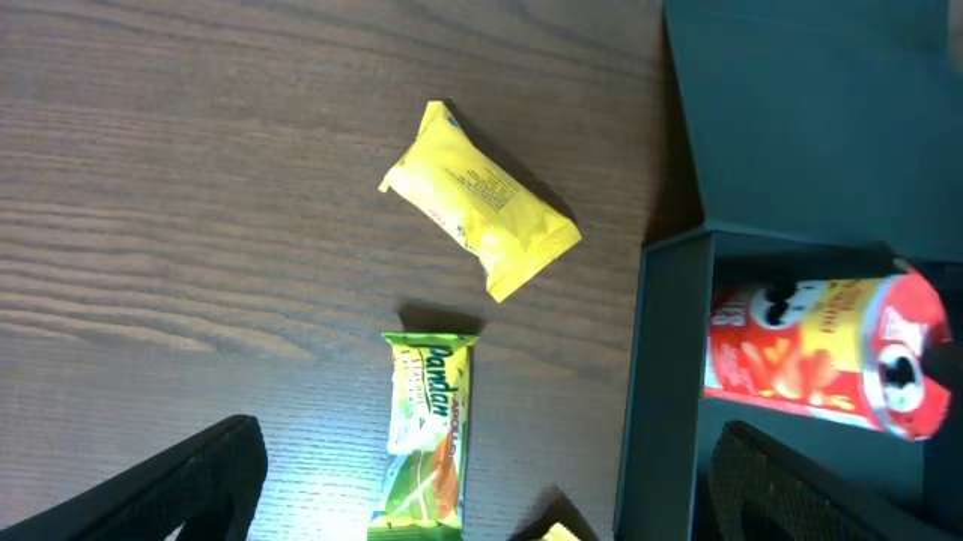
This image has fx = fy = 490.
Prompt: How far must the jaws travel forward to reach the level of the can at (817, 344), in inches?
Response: roughly 4.1 inches

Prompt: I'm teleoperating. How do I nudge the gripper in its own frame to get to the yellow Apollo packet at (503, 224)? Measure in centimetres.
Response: 1.0 centimetres to the right; 2.5 centimetres down; 18.8 centimetres forward

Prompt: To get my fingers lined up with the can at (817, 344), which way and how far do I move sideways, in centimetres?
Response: 14.5 centimetres to the right

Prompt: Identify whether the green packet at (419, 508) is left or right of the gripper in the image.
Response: left

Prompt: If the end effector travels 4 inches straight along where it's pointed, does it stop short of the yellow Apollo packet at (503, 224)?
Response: yes

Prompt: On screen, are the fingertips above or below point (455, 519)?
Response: above

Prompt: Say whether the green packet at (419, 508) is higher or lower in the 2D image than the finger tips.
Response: lower

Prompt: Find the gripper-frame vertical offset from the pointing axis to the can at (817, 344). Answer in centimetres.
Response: 5.0 centimetres down

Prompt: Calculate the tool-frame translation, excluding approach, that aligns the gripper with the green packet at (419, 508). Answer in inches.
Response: 1.4 inches to the left; 6.5 inches down

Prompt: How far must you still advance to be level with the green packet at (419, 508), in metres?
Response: roughly 0.113 metres

